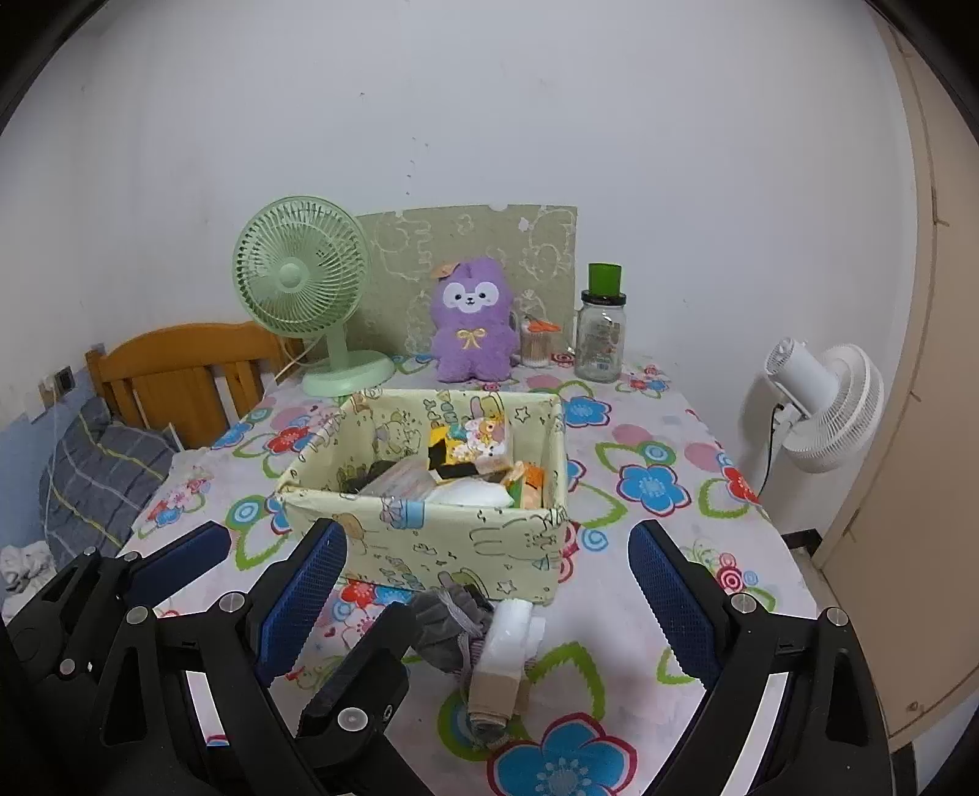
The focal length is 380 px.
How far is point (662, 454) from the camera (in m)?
0.407
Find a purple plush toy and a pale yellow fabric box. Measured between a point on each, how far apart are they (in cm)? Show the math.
Purple plush toy: at (471, 324), depth ~ 57.4 cm
Pale yellow fabric box: at (428, 539), depth ~ 22.1 cm
Difference across the image ~ 22.2 cm
Depth difference = 57.4 - 22.1 = 35.3 cm
Total distance = sqrt(difference across the image**2 + depth difference**2) = sqrt(22.2**2 + 35.3**2) = 41.7 cm
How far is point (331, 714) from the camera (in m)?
0.060
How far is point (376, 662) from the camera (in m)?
0.080
